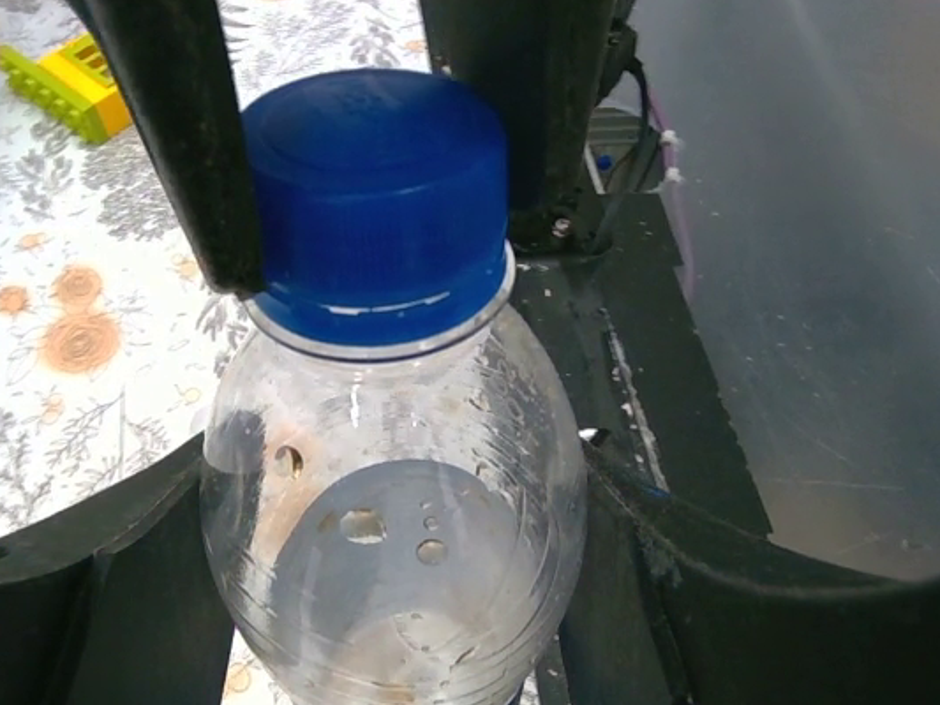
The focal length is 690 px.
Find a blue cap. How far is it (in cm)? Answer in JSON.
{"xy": [380, 164], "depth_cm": 6.5}
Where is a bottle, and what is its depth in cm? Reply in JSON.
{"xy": [395, 482], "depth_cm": 8.5}
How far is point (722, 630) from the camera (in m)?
0.060
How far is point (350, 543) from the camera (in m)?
0.088
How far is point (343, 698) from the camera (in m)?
0.100
